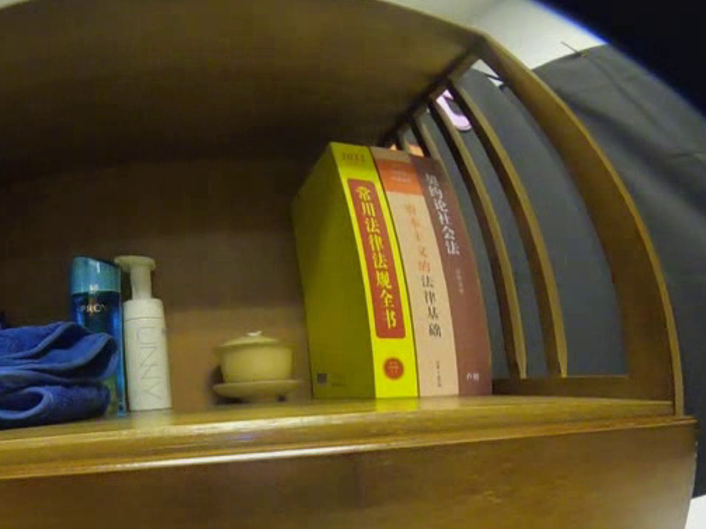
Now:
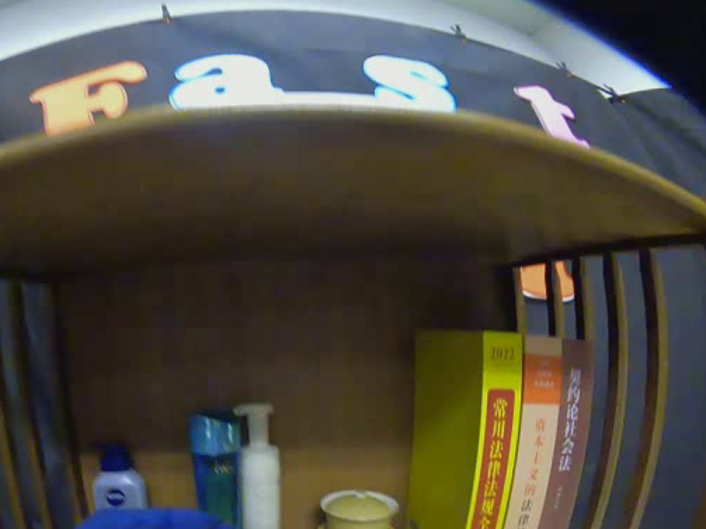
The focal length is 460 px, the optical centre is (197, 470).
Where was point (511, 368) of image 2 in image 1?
[364, 166]
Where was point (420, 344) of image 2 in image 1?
[293, 213]
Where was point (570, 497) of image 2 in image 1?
[475, 282]
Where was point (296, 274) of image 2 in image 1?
[176, 171]
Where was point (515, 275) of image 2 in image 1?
hidden
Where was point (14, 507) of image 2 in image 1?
out of view
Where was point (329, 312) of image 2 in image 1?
[205, 196]
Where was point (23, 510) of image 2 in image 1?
out of view
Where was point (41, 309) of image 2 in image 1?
out of view
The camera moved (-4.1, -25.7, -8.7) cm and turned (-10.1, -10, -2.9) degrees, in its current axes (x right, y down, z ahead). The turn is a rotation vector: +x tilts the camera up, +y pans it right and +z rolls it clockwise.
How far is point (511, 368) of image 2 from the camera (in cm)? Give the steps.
Match in image 1: (364, 166)
Lens distortion: too large to triangulate
Estimated depth ~ 30.1 cm
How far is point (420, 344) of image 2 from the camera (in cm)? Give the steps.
Match in image 1: (293, 213)
Lens distortion: too large to triangulate
Estimated depth ~ 45.1 cm
